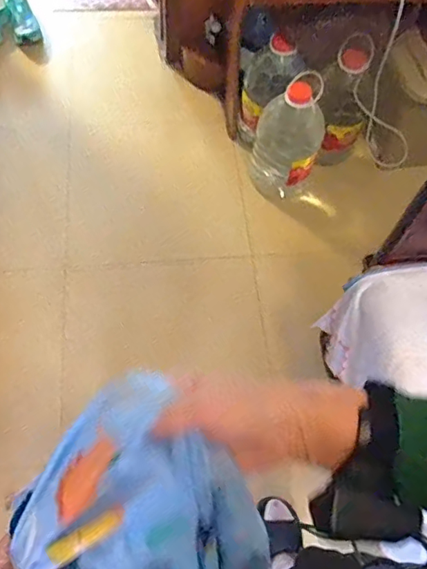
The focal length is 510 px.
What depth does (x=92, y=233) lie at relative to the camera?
1761 millimetres

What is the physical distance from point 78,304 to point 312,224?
881mm

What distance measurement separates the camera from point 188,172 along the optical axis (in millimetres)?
1956

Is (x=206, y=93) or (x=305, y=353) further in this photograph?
(x=206, y=93)

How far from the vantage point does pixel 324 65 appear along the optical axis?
170.9cm

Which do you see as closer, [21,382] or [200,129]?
[21,382]

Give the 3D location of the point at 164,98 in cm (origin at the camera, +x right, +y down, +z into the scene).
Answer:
(-19.9, -76.0, 207.0)

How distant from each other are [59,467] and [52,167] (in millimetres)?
1800

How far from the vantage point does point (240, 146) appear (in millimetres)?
2015

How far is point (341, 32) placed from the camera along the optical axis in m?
1.60

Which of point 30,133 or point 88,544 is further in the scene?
point 30,133

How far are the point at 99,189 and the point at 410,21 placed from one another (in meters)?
1.18

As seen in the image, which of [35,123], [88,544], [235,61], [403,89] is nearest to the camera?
[88,544]

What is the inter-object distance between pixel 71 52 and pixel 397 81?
1333 millimetres

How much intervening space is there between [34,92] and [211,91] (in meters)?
0.75

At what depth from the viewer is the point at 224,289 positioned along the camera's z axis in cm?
172.7

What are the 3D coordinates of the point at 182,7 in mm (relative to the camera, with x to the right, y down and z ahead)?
(-122, -1098, 2012)

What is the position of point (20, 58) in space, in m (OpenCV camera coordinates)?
(-0.825, -0.967, 2.157)

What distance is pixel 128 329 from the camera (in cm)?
171.5

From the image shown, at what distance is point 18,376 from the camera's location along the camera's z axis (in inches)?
61.81

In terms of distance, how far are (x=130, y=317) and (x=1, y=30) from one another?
1.41 meters

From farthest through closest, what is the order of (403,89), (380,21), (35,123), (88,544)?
(35,123) → (403,89) → (380,21) → (88,544)

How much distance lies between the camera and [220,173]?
1.97 meters
